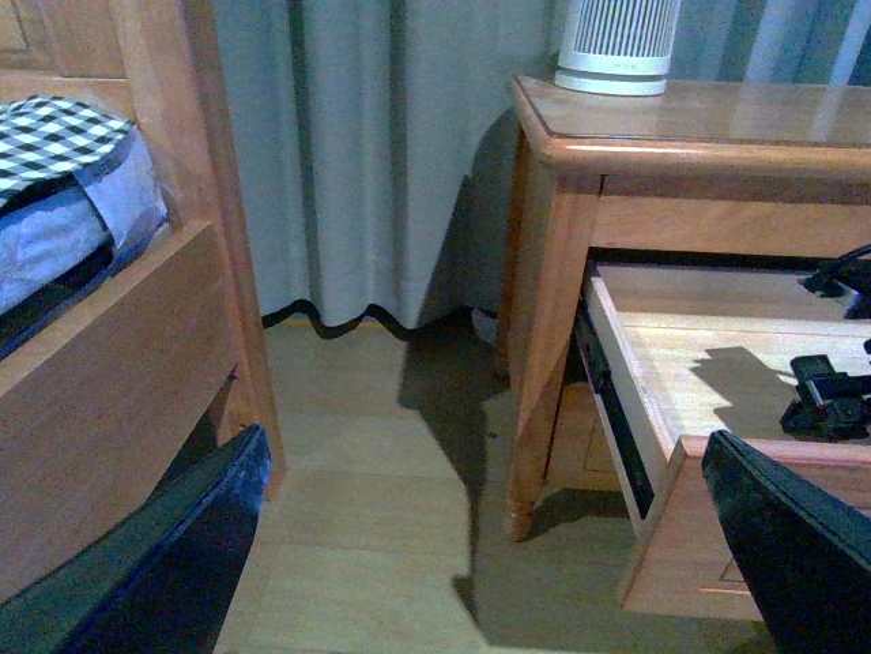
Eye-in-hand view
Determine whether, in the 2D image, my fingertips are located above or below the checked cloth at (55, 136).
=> In the 2D image, the fingertips are below the checked cloth at (55, 136).
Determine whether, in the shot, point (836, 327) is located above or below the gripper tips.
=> Point (836, 327) appears above the gripper tips in the shot.
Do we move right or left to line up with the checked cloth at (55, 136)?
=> The answer is left.
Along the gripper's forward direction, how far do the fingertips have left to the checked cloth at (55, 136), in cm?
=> The checked cloth at (55, 136): 29.7 centimeters.
